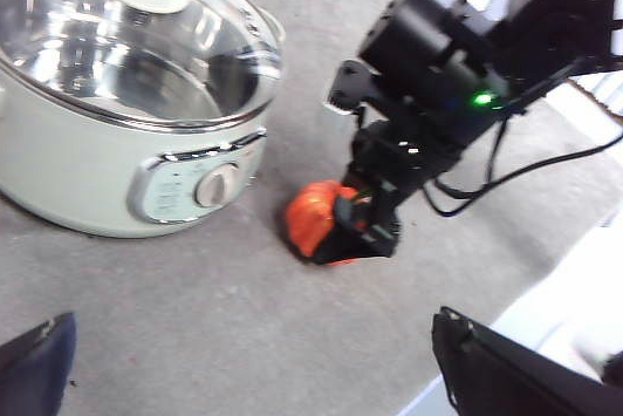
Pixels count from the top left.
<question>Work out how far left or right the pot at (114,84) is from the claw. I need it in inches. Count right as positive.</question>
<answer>-5.4</answer>
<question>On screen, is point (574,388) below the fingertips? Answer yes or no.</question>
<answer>yes</answer>
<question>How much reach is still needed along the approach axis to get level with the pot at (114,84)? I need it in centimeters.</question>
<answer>41.0</answer>
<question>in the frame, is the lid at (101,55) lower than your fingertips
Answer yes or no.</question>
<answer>no</answer>
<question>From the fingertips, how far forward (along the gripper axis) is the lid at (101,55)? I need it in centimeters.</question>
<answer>39.5</answer>
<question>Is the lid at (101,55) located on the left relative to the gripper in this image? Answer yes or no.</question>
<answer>yes</answer>
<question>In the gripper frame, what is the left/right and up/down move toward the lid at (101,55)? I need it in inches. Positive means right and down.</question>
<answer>[-5.6, -1.6]</answer>
